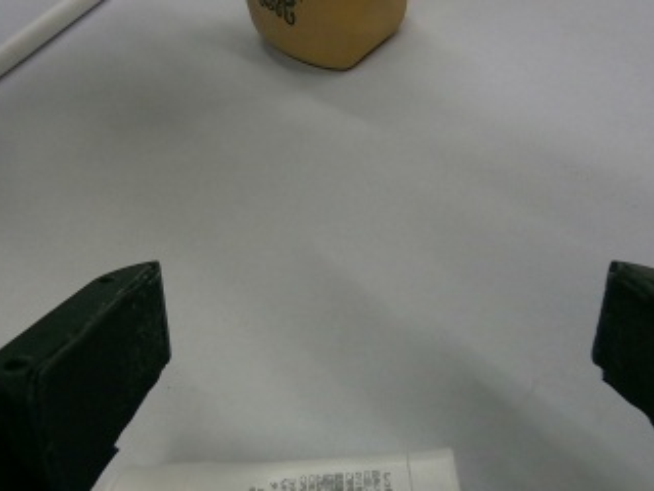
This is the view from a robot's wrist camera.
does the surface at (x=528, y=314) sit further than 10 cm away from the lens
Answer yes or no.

yes

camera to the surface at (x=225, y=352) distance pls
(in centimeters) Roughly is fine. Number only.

15

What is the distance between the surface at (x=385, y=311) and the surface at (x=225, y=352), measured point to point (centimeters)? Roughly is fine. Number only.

6

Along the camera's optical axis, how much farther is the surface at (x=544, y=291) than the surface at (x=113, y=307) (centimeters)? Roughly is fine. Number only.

7

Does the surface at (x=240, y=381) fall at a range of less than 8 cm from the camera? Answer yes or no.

no

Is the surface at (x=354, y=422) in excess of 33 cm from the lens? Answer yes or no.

no

